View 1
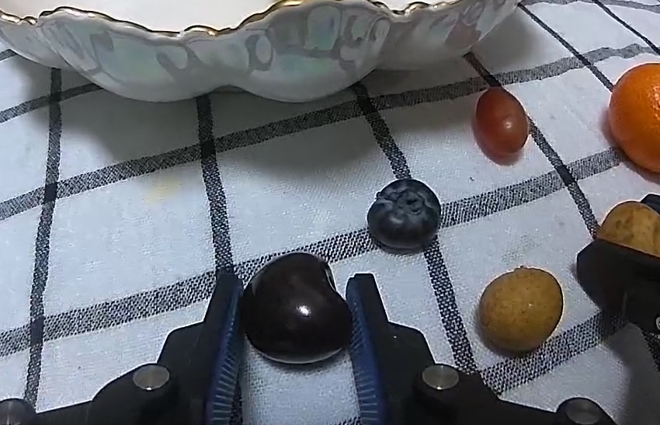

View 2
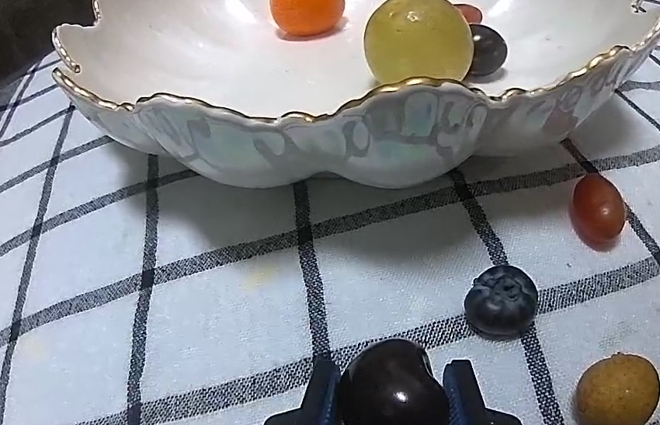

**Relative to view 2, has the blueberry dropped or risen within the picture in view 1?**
risen

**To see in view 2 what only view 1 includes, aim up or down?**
down

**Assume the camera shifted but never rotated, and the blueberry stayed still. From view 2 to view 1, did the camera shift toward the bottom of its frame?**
yes

